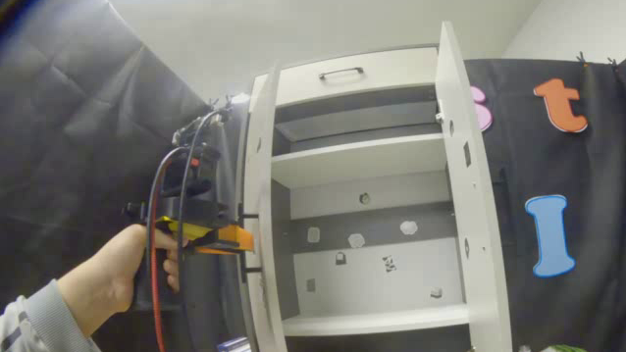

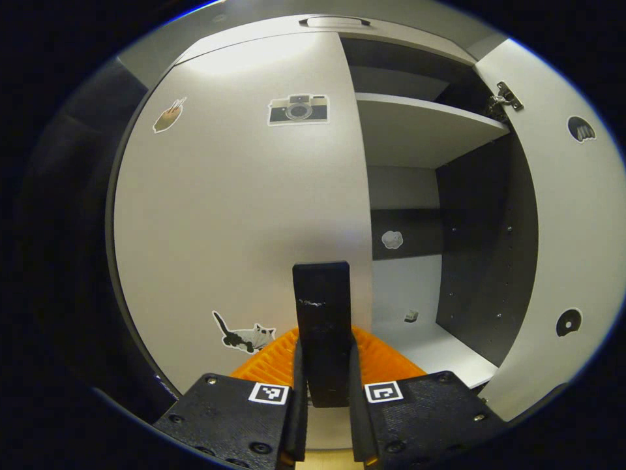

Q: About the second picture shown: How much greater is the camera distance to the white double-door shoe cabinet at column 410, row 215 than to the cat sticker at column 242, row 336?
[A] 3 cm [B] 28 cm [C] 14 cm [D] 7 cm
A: [B]
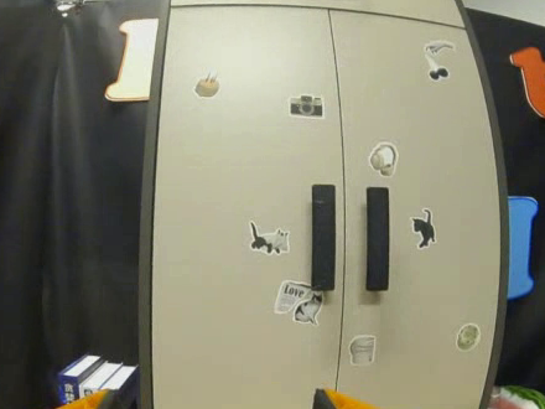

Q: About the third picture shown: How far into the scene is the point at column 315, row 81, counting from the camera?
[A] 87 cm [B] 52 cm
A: [B]
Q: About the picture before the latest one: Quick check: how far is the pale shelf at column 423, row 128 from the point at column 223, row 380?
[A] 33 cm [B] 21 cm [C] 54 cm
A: [A]
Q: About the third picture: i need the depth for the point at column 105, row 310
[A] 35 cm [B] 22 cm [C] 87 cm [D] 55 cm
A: [C]
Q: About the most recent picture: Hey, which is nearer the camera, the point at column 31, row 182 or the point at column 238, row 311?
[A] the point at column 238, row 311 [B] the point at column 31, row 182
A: [A]
